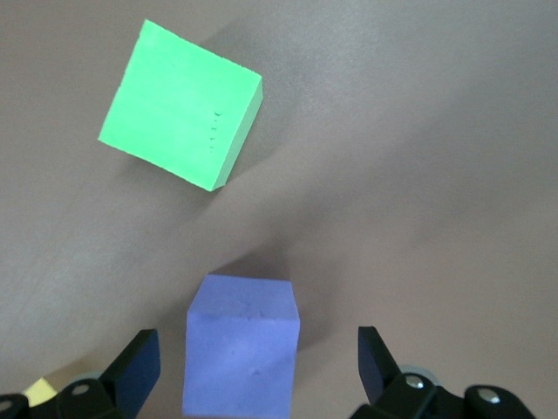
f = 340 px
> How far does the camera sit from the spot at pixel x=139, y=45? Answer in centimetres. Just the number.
15.7
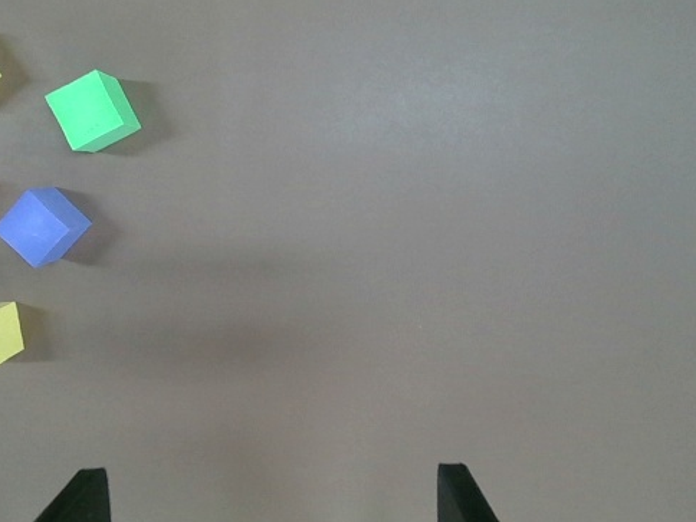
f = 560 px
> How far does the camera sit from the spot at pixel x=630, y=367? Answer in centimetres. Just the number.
68.1
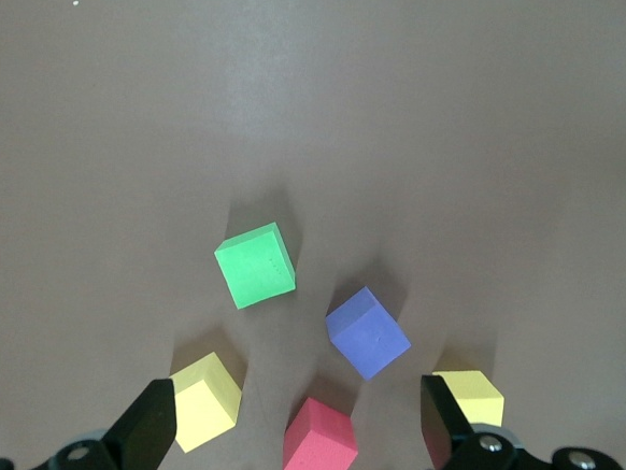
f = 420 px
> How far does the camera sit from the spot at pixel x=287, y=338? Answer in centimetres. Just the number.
47.7
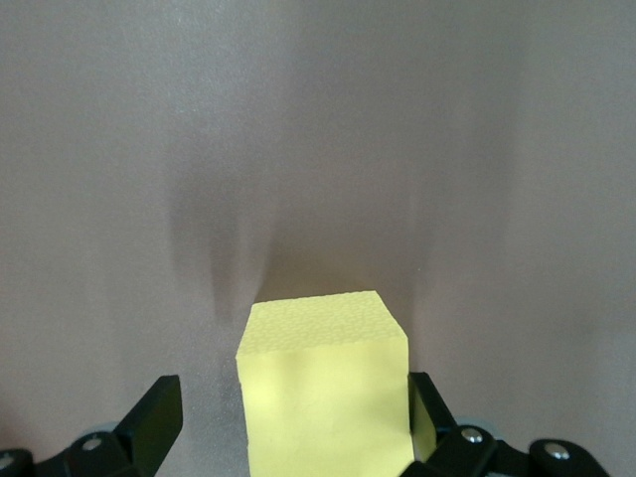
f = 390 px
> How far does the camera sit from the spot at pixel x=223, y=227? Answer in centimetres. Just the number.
18.0
